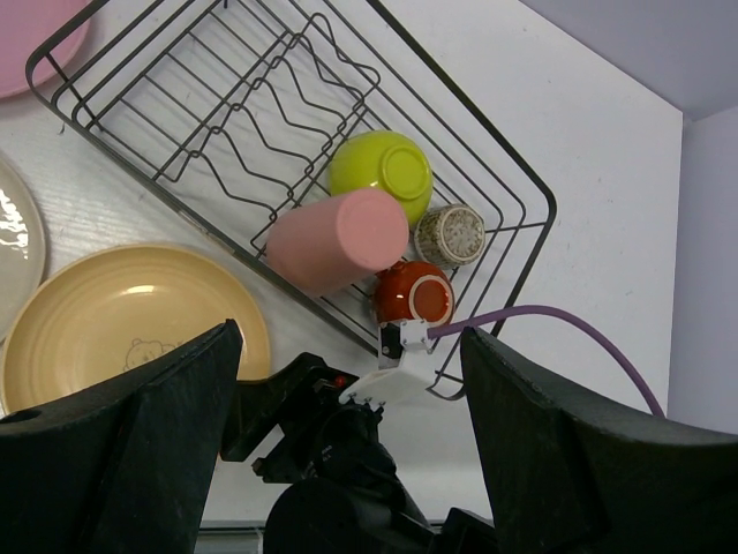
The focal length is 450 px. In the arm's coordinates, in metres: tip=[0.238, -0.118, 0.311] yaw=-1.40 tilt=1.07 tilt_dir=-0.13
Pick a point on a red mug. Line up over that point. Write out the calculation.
Red mug: at (413, 289)
Spot straight below the gripper: (201, 329)
Error right in the picture ≈ 0.171 m
Error up in the picture ≈ 0.040 m
Picture right, in the arm's axes = (cos(yaw), sin(yaw)) = (cos(-1.40), sin(-1.40)) = (0.170, -0.985)
Picture up, in the arm's axes = (-sin(yaw), cos(yaw)) = (0.985, 0.170)
Move = error right × picture right + error up × picture up = 0.171 × (0.170, -0.985) + 0.040 × (0.985, 0.170) = (0.068, -0.162) m
New position = tip + move = (0.238, -0.118) + (0.068, -0.162) = (0.306, -0.280) m
Length of the move = √(0.068² + (-0.162)²) = 0.176 m
Lined up before moving (within 0.02 m)? 0.176 ≥ 0.02, so no
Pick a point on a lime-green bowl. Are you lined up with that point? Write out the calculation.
Lime-green bowl: at (385, 161)
Spot straight below the gripper: (201, 329)
Error right in the picture ≈ 0.140 m
Error up in the picture ≈ 0.158 m
Picture right, in the arm's axes = (cos(yaw), sin(yaw)) = (cos(-1.40), sin(-1.40)) = (0.170, -0.985)
Picture up, in the arm's axes = (-sin(yaw), cos(yaw)) = (0.985, 0.170)
Move = error right × picture right + error up × picture up = 0.140 × (0.170, -0.985) + 0.158 × (0.985, 0.170) = (0.179, -0.111) m
New position = tip + move = (0.238, -0.118) + (0.179, -0.111) = (0.417, -0.229) m
Length of the move = √(0.179² + (-0.111)²) = 0.211 m
Lined up (within 0.02 m)? 0.211 ≥ 0.02, so no
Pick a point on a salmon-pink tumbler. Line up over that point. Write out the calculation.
Salmon-pink tumbler: at (326, 245)
Spot straight below the gripper: (201, 329)
Error right in the picture ≈ 0.061 m
Error up in the picture ≈ 0.061 m
Picture right, in the arm's axes = (cos(yaw), sin(yaw)) = (cos(-1.40), sin(-1.40)) = (0.170, -0.985)
Picture up, in the arm's axes = (-sin(yaw), cos(yaw)) = (0.985, 0.170)
Move = error right × picture right + error up × picture up = 0.061 × (0.170, -0.985) + 0.061 × (0.985, 0.170) = (0.070, -0.050) m
New position = tip + move = (0.238, -0.118) + (0.070, -0.050) = (0.308, -0.168) m
Length of the move = √(0.070² + (-0.050)²) = 0.086 m
Lined up before moving (within 0.02 m)? 0.086 ≥ 0.02, so no
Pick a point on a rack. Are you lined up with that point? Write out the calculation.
Rack: at (226, 103)
Spot straight below the gripper: (201, 329)
Error right in the picture ≈ 0.009 m
Error up in the picture ≈ 0.216 m
Picture right, in the arm's axes = (cos(yaw), sin(yaw)) = (cos(-1.40), sin(-1.40)) = (0.170, -0.985)
Picture up, in the arm's axes = (-sin(yaw), cos(yaw)) = (0.985, 0.170)
Move = error right × picture right + error up × picture up = 0.009 × (0.170, -0.985) + 0.216 × (0.985, 0.170) = (0.214, 0.028) m
New position = tip + move = (0.238, -0.118) + (0.214, 0.028) = (0.452, -0.090) m
Length of the move = √(0.214² + 0.028²) = 0.216 m
Lined up (within 0.02 m)? 0.216 ≥ 0.02, so no
